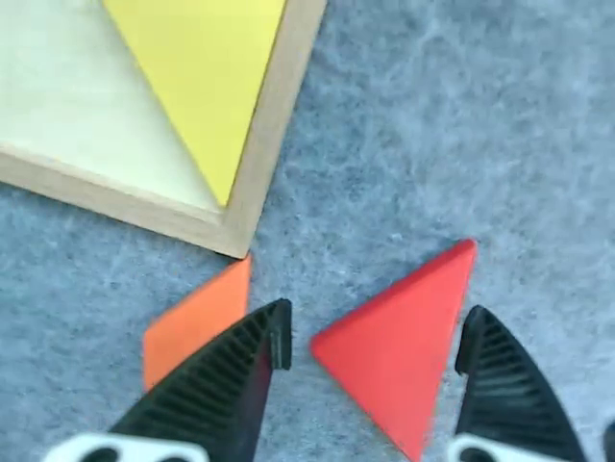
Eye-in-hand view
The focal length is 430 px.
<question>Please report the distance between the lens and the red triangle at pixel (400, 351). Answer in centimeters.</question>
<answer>14.8 centimeters.</answer>
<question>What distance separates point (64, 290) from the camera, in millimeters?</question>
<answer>155 millimeters.</answer>
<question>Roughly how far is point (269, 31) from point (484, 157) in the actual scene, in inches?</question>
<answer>2.9 inches.</answer>
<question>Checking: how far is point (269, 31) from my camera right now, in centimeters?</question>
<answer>11.6 centimeters.</answer>
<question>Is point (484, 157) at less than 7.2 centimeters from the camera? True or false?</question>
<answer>False.</answer>
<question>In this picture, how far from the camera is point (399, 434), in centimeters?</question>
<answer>16.0 centimeters.</answer>
